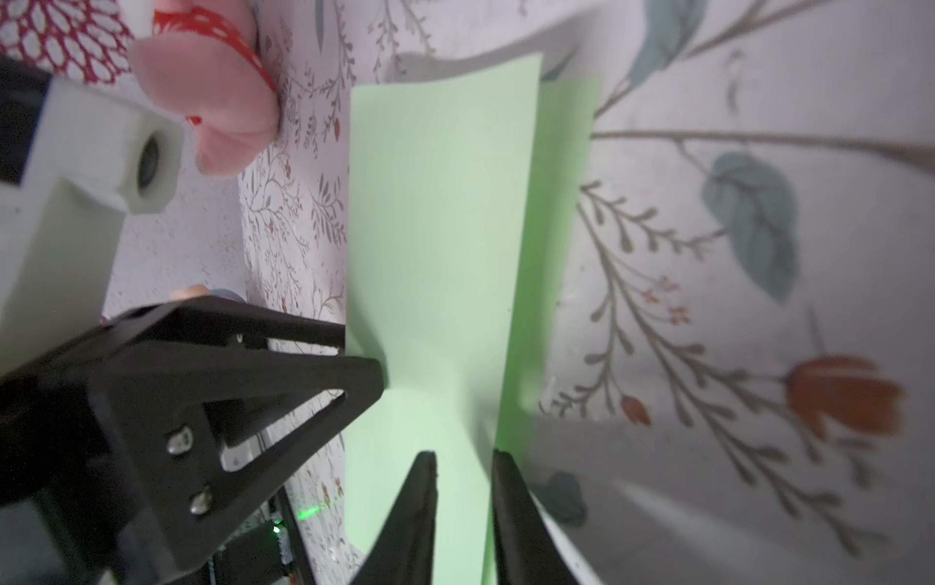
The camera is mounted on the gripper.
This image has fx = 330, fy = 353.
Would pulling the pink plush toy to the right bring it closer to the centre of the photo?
yes
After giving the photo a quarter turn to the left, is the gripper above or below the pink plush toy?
above
